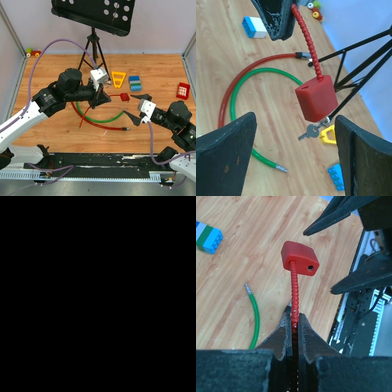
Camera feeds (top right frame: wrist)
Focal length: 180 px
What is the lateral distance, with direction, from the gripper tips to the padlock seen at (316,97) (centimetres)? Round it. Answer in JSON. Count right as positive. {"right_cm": 2}
